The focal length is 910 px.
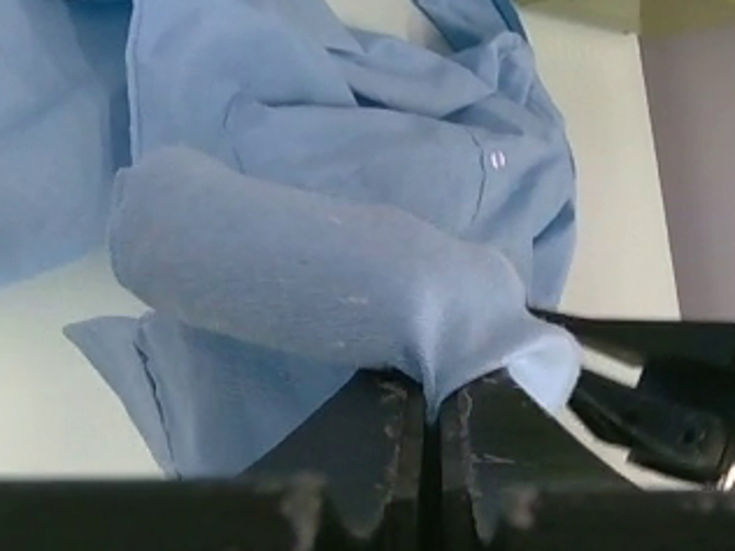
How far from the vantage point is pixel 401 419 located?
94mm

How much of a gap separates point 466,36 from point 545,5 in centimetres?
10.6

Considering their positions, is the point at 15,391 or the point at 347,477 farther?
the point at 15,391

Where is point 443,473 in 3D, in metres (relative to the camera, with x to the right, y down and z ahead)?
(0.007, 0.017, 0.080)

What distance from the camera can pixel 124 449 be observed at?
45.9 centimetres

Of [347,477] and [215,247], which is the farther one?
[215,247]

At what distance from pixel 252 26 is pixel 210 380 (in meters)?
0.368

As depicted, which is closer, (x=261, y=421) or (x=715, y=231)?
(x=261, y=421)

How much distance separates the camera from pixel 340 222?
0.419 ft

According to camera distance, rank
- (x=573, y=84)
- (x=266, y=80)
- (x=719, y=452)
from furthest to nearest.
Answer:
(x=573, y=84) → (x=266, y=80) → (x=719, y=452)

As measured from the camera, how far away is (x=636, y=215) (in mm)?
882

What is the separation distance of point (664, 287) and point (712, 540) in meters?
0.928

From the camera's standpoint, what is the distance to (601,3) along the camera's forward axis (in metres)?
0.713

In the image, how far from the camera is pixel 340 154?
512 mm

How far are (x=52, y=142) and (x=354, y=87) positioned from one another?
7.59 inches

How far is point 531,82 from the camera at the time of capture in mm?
673

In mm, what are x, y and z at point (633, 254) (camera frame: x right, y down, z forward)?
(260, -21, 870)

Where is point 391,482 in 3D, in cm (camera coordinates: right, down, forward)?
(0.2, 1.7, 7.7)

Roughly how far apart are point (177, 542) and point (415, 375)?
0.074 meters

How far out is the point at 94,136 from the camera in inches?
17.57

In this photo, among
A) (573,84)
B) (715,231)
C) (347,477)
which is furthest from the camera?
(715,231)

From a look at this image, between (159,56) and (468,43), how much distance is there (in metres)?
0.278

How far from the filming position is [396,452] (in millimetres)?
85
